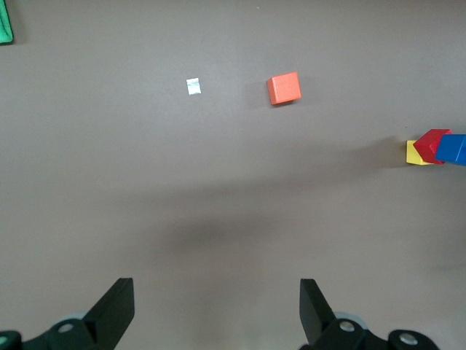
**What does the orange cube at 284,85 measure across? In centimetres, please. A rough figure will do.**
approx. 6 centimeters

